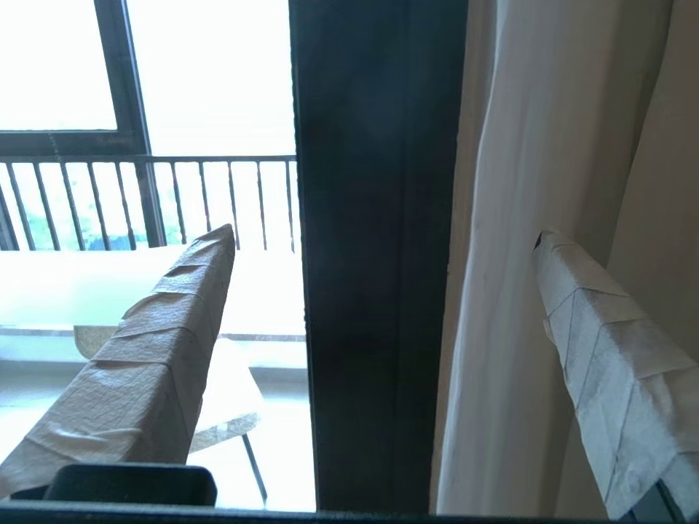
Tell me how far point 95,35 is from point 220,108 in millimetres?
555

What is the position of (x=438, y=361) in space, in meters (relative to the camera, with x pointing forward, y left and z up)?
(0.432, -0.081, -0.091)

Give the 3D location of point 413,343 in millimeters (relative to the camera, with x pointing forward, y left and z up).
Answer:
(430, -58, -75)

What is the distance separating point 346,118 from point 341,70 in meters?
0.036

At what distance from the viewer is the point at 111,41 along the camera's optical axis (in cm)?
188.5

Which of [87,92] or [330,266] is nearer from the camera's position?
[330,266]

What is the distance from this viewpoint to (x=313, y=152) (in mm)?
387

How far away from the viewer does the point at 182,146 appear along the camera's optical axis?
2027mm

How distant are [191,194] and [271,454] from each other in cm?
113.5

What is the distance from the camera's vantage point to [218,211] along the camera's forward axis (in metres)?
2.063

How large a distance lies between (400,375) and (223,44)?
1808 mm

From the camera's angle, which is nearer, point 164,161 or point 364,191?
point 364,191

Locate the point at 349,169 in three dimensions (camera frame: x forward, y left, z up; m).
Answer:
(0.388, 0.000, 0.075)

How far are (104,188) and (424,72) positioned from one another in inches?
81.17

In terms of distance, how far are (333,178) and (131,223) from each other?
1982 mm

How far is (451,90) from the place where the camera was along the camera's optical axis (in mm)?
367

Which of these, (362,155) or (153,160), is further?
(153,160)

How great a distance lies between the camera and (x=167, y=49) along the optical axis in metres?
1.893

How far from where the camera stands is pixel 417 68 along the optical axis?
363 mm

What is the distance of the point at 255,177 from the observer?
2017 mm

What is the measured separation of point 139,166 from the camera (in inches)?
80.43
